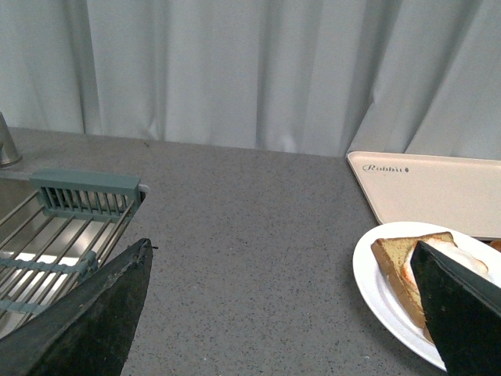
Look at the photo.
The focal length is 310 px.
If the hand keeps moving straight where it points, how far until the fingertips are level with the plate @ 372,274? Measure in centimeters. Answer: About 20.1 centimeters
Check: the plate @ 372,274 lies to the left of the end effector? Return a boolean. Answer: False
